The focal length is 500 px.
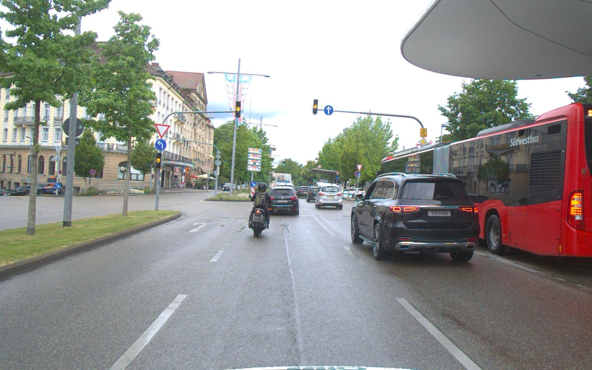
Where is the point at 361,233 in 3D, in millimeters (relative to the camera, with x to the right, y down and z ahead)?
(1600, 1298, 13080)

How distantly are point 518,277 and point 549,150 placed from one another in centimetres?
267

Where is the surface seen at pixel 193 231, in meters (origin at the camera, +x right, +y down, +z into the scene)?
(-3.43, 1.51, 15.91)

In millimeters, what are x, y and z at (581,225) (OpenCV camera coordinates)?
(4942, 735, 8783)

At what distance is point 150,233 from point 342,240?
5741 mm

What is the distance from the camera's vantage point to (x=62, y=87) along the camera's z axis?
41.5ft

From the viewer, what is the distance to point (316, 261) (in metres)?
10.2

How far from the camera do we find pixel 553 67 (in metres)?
23.4

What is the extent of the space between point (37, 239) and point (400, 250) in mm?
8855

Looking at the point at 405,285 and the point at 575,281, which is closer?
the point at 405,285

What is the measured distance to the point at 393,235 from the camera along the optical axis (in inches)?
374

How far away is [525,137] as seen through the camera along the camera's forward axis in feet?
35.3

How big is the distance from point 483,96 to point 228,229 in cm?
3228

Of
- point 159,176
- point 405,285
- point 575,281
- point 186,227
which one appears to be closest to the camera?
point 405,285

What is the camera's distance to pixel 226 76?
5045cm

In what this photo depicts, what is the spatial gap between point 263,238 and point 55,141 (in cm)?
6831

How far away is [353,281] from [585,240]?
4.29 meters

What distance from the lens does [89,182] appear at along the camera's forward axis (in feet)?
230

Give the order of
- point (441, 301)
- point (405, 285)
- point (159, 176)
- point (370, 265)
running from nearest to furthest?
point (441, 301)
point (405, 285)
point (370, 265)
point (159, 176)

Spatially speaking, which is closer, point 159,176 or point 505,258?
point 505,258

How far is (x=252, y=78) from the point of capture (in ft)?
165

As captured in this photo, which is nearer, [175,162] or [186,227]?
[186,227]

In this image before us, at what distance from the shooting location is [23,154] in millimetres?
76080
